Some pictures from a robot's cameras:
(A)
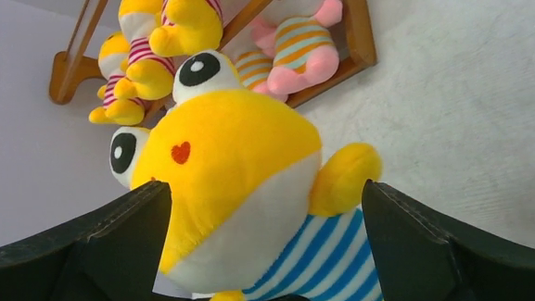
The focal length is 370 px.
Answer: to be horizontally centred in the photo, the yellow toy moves right.
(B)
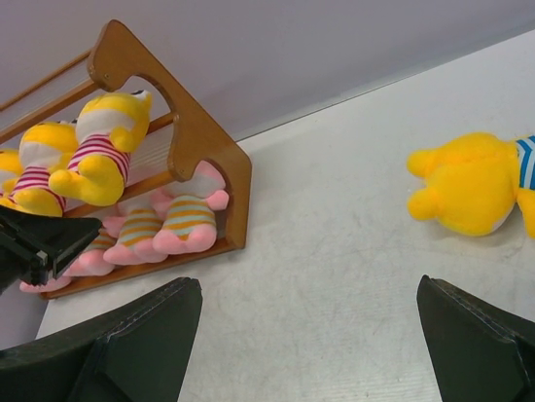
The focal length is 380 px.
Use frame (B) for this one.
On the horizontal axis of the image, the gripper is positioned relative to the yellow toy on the left.
